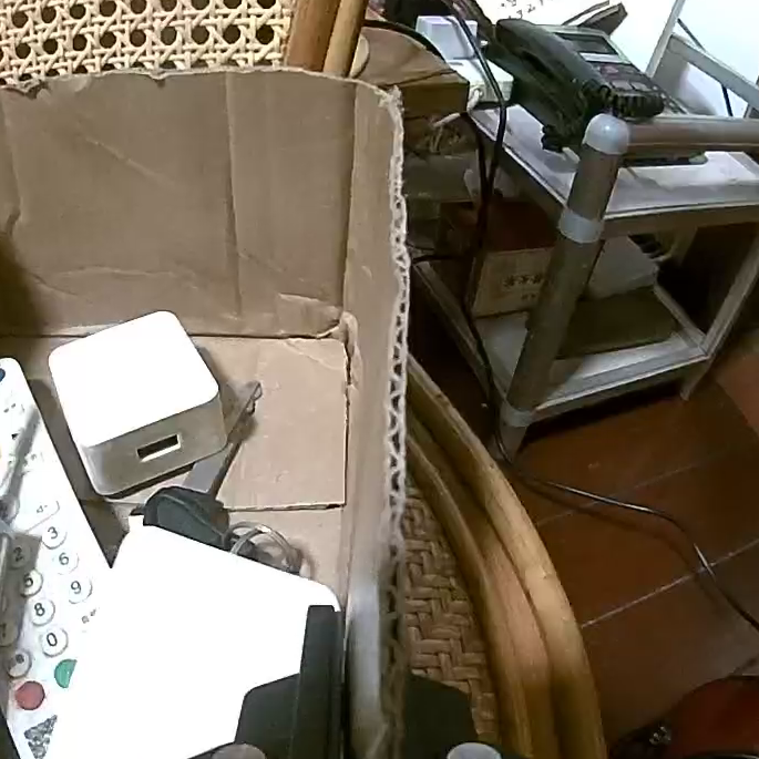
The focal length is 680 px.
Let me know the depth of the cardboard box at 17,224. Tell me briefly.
Depth: 0.214 metres.

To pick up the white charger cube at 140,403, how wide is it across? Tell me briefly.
About 0.046 metres across.

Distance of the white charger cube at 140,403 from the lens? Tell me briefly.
About 0.193 metres.

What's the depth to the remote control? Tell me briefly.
0.183 metres from the camera.

